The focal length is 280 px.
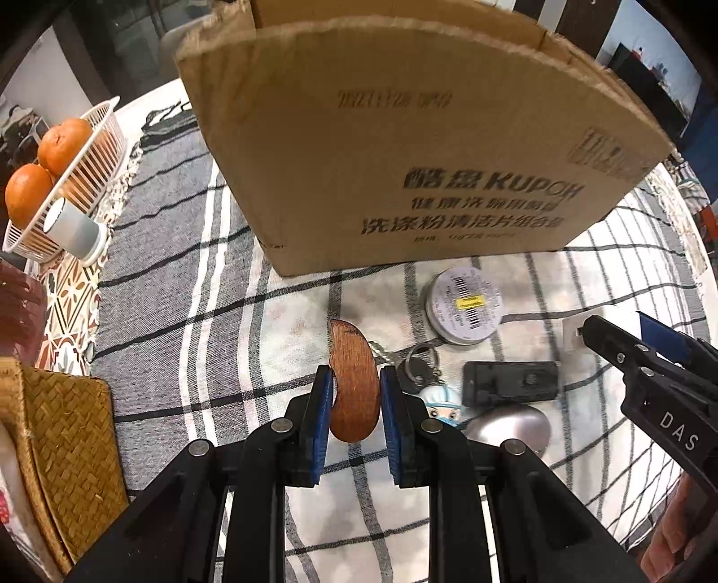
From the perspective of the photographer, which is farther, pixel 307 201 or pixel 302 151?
pixel 307 201

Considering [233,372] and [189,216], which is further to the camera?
[189,216]

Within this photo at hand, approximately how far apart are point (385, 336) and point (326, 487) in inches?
4.01

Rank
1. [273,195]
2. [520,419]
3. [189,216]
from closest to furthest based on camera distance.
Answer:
1. [273,195]
2. [520,419]
3. [189,216]

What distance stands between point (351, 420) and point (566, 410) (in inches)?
6.66

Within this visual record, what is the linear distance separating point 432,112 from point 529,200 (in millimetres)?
82

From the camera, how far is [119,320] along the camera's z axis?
0.546 feet

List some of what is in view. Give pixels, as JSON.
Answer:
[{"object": "woven straw basket", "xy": [67, 426]}, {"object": "tile-patterned cloth", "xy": [67, 287]}, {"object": "white slatted basket", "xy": [108, 134]}, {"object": "grey cup", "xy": [74, 228]}]

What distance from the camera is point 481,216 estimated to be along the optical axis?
128 millimetres

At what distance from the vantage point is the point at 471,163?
89 mm

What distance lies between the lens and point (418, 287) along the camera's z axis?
0.179m

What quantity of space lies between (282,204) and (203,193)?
15.6 centimetres

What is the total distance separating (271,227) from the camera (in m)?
0.116

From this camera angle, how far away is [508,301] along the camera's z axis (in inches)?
6.97

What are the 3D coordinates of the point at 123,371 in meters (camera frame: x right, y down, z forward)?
(-0.181, 0.052, 0.154)

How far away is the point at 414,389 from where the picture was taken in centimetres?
15.5

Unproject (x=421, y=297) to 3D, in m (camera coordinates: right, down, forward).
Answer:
(0.043, -0.005, 0.177)

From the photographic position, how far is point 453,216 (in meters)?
0.127
